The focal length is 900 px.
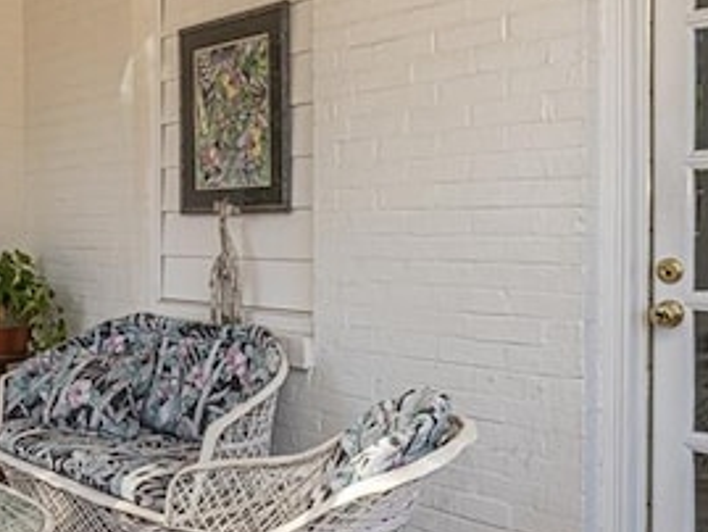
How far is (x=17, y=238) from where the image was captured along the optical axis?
14.6 ft

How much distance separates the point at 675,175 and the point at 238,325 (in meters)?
1.52

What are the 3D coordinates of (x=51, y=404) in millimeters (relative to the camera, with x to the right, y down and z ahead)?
(-1094, 504, 3153)

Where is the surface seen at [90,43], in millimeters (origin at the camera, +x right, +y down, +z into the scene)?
(-1220, -1036, 4041)

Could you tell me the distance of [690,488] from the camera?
2.58 m

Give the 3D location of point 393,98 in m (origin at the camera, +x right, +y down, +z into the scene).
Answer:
(0.11, -0.52, 2.89)

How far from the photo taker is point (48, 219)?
171 inches

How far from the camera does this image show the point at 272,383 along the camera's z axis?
2.96 m

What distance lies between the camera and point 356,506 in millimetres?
1734

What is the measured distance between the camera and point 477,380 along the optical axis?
2729 mm

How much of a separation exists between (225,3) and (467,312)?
5.52 feet

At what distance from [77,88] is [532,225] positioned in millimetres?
2451

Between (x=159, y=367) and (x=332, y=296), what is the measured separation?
28.2 inches

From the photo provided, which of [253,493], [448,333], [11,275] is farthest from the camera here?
[11,275]

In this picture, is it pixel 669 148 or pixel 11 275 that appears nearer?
pixel 669 148

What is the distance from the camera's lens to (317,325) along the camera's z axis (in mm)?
3141

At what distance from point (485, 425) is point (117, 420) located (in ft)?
4.24

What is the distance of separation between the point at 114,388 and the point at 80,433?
0.75 feet

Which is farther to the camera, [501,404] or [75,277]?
[75,277]

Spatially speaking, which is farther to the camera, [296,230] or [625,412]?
[296,230]

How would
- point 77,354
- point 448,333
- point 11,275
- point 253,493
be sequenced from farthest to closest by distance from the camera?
point 11,275 → point 77,354 → point 448,333 → point 253,493

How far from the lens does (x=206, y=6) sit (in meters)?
3.67

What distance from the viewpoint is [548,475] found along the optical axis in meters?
2.61
